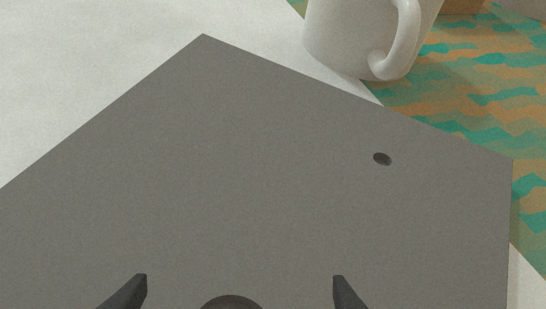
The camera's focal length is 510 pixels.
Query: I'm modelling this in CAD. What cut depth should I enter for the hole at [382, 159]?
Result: about 4 mm
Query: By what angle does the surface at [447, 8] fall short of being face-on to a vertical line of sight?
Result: about 90 degrees
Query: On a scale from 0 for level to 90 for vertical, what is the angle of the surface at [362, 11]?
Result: about 89 degrees
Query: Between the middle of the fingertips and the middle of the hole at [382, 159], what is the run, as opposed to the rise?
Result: about 102 mm
